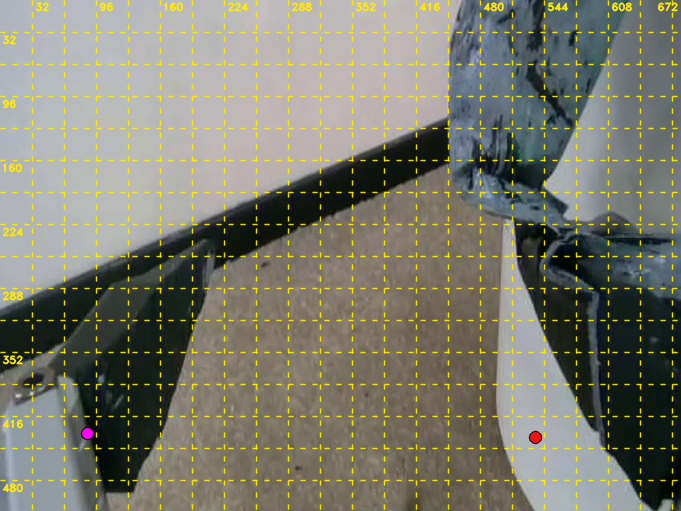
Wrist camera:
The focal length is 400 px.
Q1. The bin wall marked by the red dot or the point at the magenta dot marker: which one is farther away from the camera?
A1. The bin wall marked by the red dot, it's more distant.

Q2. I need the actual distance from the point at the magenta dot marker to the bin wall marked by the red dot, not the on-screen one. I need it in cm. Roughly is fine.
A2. Around 25 cm, point to point.

